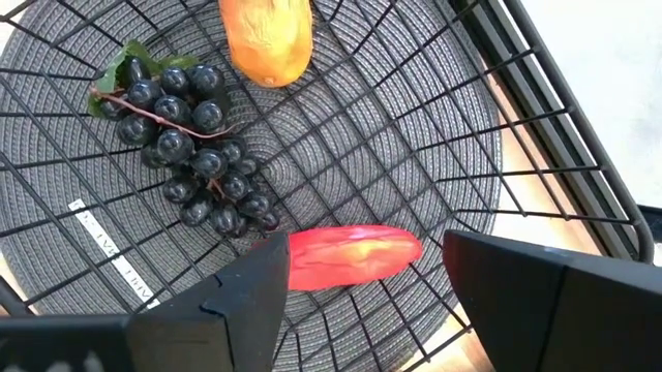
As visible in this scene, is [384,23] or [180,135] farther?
[384,23]

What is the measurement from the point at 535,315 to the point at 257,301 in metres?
0.056

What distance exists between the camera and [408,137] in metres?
0.256

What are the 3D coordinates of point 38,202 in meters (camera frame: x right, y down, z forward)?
(-0.131, 0.007, 0.145)

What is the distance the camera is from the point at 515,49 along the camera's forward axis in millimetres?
245

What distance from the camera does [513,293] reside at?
0.071 m

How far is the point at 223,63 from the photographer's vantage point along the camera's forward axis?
238mm

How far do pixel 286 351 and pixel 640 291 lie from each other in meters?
0.258

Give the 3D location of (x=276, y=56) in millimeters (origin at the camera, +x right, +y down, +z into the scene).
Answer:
(-34, -74, 189)

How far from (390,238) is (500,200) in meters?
0.101

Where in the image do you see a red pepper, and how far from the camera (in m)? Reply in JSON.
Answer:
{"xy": [354, 254], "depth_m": 0.225}

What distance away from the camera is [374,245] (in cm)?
22.9

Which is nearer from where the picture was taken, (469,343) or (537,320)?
(537,320)

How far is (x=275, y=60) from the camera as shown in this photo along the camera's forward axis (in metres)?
0.191

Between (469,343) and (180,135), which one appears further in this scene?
(469,343)

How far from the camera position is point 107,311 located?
0.246 m

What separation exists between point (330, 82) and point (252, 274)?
0.652ft

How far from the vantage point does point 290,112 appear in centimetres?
24.5
